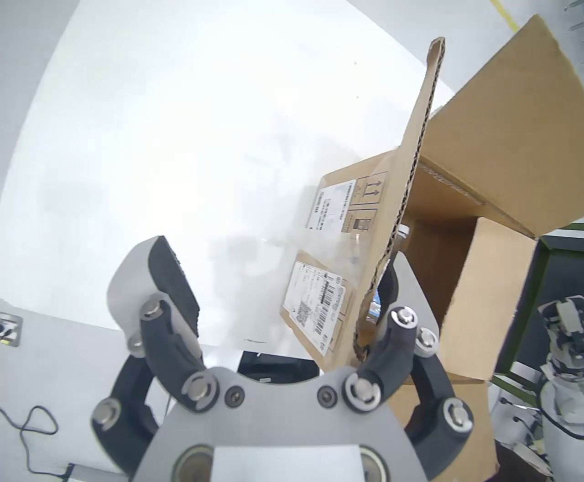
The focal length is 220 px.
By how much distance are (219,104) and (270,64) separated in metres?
0.098

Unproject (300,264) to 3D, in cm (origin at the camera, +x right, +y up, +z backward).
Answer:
(2.4, -3.1, -31.8)

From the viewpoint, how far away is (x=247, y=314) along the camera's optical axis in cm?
33.1

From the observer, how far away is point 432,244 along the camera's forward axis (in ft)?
1.239

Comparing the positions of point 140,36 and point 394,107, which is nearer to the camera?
point 140,36

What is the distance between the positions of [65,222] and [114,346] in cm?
18.4

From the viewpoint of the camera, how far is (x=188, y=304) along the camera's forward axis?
9.6 cm

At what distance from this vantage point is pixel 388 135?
379mm

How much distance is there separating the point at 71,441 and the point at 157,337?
1.552 ft

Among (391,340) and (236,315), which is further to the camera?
(236,315)

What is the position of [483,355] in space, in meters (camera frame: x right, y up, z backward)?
(0.296, -0.167, -0.302)

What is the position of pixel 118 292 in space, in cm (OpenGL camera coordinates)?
(-6.1, -1.8, -7.9)

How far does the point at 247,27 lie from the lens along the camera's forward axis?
0.285 metres

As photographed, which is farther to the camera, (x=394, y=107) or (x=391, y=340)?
(x=394, y=107)

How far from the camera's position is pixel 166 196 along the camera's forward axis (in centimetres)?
28.0

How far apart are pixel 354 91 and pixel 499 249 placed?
325 millimetres

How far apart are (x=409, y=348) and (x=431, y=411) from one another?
0.80 inches

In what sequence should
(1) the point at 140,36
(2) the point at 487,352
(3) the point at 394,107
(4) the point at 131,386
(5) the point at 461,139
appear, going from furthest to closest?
1. (3) the point at 394,107
2. (2) the point at 487,352
3. (1) the point at 140,36
4. (5) the point at 461,139
5. (4) the point at 131,386

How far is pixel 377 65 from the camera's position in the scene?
35.6 cm

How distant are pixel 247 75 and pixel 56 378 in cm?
51.2

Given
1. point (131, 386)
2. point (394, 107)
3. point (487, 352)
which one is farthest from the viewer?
point (394, 107)

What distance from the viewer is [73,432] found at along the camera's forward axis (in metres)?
0.300

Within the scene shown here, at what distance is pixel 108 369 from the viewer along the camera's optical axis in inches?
11.95
